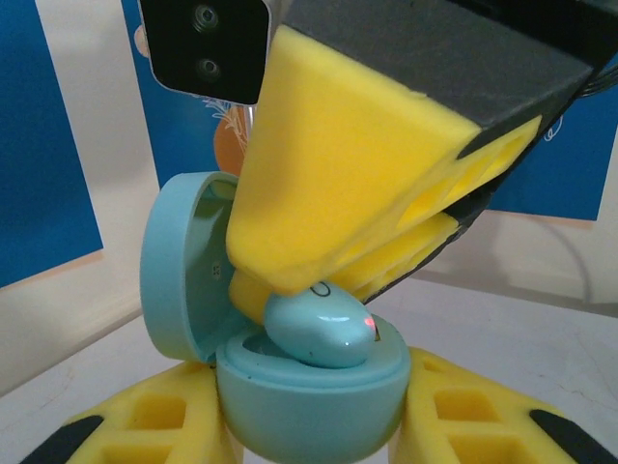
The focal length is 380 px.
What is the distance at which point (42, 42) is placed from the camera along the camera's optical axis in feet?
1.639

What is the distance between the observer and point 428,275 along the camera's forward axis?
0.761m

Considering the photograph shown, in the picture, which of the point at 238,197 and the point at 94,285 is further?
the point at 94,285

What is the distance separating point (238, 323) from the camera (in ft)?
0.274

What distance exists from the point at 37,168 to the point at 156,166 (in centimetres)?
19.0

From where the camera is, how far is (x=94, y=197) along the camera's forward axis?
1.919ft

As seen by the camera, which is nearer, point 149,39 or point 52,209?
point 149,39

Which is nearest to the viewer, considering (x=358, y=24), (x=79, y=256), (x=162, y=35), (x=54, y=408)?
(x=358, y=24)

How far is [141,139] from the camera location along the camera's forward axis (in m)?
0.640

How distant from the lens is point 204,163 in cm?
76.6

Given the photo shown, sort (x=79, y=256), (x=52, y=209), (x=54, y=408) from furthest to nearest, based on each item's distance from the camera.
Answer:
(x=79, y=256) > (x=52, y=209) > (x=54, y=408)

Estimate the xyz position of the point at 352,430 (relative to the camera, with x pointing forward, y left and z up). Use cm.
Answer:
(6.3, -0.7, -3.3)

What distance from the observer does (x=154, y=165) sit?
668 millimetres

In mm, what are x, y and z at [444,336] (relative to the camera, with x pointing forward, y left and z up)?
(546, -195, -152)

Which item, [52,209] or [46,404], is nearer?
[46,404]

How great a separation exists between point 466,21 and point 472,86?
0.060 ft

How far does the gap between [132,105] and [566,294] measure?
79.8cm

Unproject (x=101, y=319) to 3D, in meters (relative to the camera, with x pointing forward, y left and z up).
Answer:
(0.622, 0.343, -0.145)

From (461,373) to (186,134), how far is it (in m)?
0.728

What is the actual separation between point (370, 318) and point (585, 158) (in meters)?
0.660

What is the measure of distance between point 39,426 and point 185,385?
1.671 feet

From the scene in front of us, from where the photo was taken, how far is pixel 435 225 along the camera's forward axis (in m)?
0.097

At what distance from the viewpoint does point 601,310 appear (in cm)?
62.3
